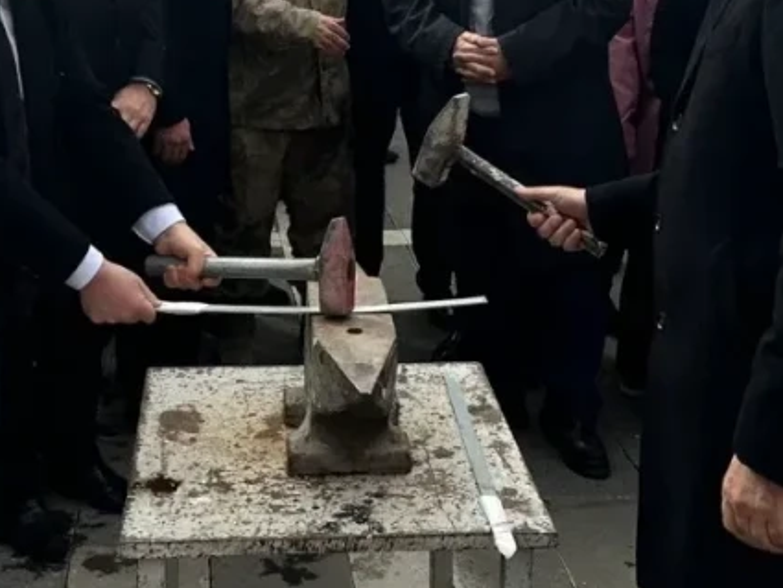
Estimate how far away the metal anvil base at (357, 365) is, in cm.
252.3
